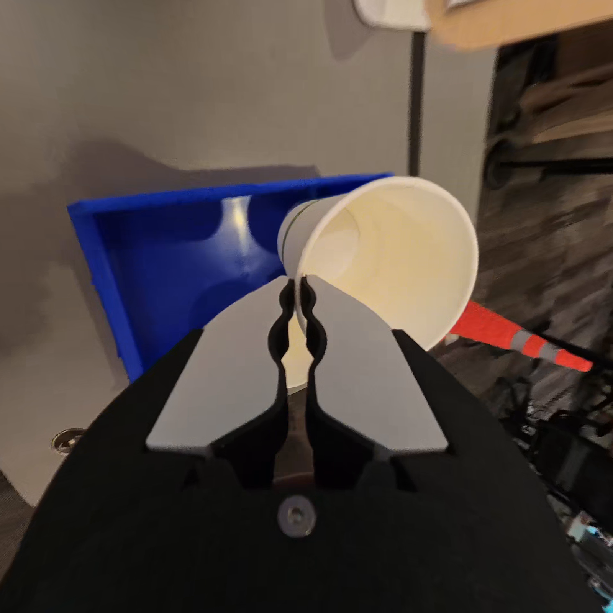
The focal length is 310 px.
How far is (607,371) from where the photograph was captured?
3912 mm

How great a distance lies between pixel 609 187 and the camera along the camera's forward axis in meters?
2.462

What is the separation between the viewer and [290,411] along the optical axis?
4.239 feet

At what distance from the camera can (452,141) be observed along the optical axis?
1.608 feet

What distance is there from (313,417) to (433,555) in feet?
0.106

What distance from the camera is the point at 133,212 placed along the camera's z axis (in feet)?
0.989

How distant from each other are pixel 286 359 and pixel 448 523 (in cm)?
16.1

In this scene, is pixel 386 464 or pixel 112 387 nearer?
pixel 386 464

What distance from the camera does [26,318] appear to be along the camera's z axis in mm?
286

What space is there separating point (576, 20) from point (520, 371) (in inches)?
123.14

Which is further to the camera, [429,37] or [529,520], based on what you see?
[429,37]

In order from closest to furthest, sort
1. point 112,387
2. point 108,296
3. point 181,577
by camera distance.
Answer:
point 181,577 < point 108,296 < point 112,387

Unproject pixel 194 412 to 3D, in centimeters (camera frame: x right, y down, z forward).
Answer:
(-2.6, 2.4, 7.0)

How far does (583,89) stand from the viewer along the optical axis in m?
0.953

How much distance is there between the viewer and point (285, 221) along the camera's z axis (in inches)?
8.92

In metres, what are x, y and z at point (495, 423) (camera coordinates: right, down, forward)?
(0.042, 0.026, 0.069)

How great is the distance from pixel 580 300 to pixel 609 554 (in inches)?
77.28

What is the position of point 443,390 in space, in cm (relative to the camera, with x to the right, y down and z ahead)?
(3.3, 2.1, 7.7)

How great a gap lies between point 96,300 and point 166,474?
317 millimetres

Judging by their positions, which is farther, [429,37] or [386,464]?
[429,37]

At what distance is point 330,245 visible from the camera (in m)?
0.209

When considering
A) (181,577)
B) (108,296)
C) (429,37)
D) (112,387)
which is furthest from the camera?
(429,37)

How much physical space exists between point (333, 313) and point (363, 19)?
16.76 inches
